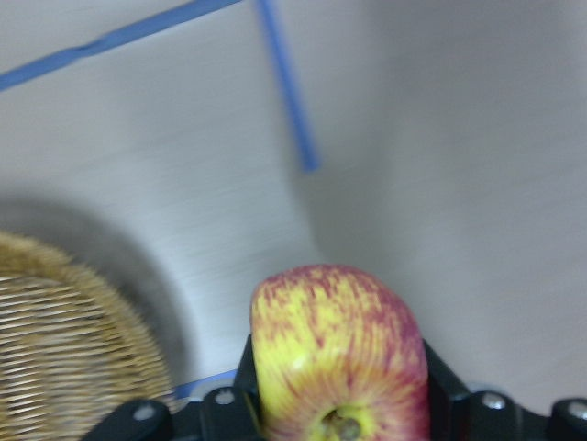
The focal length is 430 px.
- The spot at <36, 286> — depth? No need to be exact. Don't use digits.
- Twenty-nine centimetres
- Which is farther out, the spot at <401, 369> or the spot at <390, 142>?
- The spot at <390, 142>
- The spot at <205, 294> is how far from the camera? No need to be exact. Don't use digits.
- Twenty-nine centimetres
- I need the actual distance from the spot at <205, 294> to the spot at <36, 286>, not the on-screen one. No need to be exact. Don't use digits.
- Eleven centimetres
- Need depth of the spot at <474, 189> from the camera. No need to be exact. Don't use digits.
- Twenty-eight centimetres
